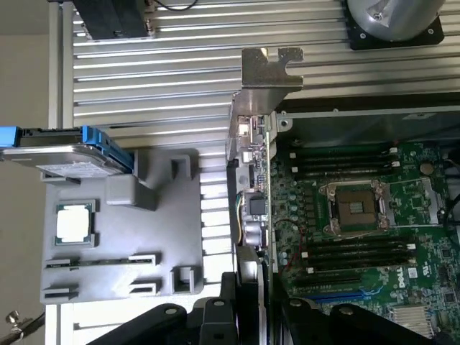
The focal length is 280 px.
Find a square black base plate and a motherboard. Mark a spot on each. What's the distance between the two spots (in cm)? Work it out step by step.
Square black base plate: pixel (361, 41), depth ≈ 46.9 cm
Motherboard: pixel (363, 240), depth ≈ 39.2 cm
Gap in the image plane ≈ 31.7 cm
Depth gap = 46.9 − 39.2 = 7.7 cm
Total distance = √(gap in the image plane² + depth gap²) = √(31.7² + 7.7²) = 32.6 cm
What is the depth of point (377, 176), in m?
0.41
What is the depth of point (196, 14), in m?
0.47
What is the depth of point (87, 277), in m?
0.38
